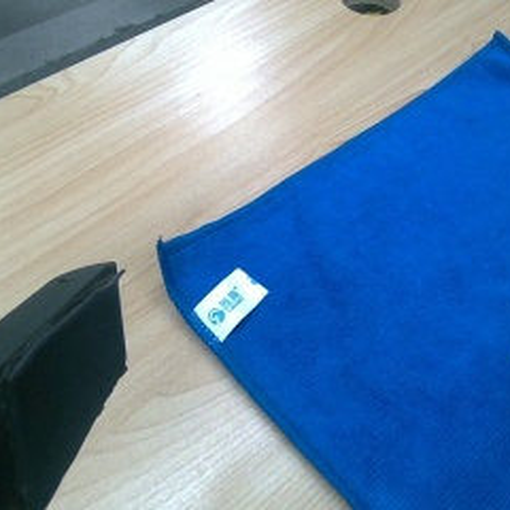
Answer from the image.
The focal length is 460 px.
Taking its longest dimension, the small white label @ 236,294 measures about 1.3 inches.
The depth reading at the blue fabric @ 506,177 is 10.8 inches.
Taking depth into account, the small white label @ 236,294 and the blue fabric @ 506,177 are 6.9 inches apart.
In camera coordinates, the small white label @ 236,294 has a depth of 9.0 inches.
